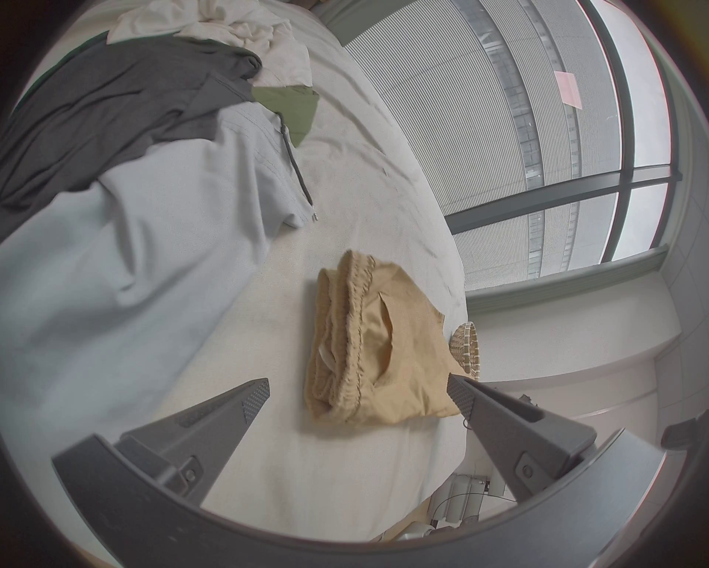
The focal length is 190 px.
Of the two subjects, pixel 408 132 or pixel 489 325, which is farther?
pixel 489 325

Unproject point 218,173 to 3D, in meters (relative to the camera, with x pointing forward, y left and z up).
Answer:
(0.110, 0.101, 0.082)

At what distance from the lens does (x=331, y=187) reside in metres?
0.255

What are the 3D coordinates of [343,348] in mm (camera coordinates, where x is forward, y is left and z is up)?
(146, 9, -51)

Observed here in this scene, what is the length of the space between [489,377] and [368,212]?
202.0 cm

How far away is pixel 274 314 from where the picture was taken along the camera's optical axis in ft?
0.523

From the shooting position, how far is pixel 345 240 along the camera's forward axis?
0.258 metres

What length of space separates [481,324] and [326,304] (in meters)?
2.148

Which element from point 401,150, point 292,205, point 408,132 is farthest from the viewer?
point 408,132

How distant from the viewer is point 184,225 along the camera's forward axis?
0.092 metres

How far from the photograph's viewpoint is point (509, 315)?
5.360ft

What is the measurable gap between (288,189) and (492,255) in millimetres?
1764

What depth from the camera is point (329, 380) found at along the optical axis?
0.477 feet

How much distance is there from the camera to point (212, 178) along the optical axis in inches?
4.21

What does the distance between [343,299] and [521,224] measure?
1.656 metres

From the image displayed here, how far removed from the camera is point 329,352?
0.500 ft

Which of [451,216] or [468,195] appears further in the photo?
[451,216]

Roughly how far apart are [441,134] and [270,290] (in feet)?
4.303

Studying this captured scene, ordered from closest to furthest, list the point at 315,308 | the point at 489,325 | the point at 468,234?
the point at 315,308 < the point at 468,234 < the point at 489,325

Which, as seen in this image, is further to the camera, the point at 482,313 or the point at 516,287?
the point at 482,313

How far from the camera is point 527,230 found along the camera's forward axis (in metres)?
1.140

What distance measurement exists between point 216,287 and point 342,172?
262 millimetres

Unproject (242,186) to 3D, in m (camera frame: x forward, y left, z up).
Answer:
(0.127, 0.089, 0.077)
